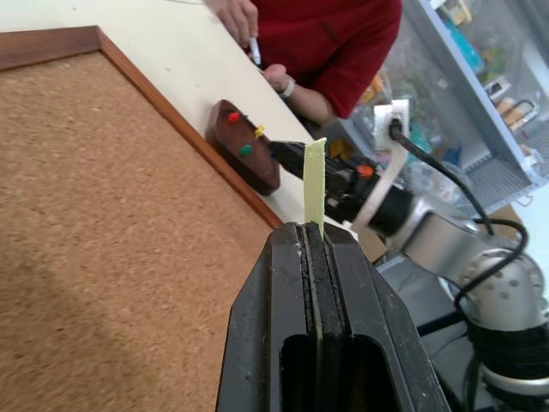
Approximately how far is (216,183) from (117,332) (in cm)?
14.1

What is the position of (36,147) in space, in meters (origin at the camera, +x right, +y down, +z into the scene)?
(-0.108, -0.026, 0.151)

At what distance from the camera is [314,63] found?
845mm

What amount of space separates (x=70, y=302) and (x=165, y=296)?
0.04 m

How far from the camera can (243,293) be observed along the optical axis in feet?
0.24

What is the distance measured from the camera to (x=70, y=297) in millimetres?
127

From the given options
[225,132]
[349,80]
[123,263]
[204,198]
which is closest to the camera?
[123,263]

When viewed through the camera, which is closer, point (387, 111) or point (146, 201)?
point (146, 201)

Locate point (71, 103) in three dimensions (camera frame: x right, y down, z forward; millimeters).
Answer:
(-110, -56, 182)

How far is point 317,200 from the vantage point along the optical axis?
0.332 feet

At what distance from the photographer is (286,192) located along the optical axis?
1.274 ft

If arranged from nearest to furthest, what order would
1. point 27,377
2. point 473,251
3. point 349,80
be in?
point 27,377
point 473,251
point 349,80

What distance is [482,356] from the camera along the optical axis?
11.61 inches

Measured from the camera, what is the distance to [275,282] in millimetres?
67

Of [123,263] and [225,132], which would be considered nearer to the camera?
[123,263]

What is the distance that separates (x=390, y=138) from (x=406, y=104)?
3.2 cm

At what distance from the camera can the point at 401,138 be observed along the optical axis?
0.27 metres

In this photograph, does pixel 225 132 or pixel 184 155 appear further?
pixel 225 132

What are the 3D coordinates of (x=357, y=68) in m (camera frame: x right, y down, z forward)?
(0.208, -0.346, 0.849)

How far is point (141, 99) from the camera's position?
0.779 ft

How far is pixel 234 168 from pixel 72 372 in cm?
22.0

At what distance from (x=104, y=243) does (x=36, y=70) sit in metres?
0.10

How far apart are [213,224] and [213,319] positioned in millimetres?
66
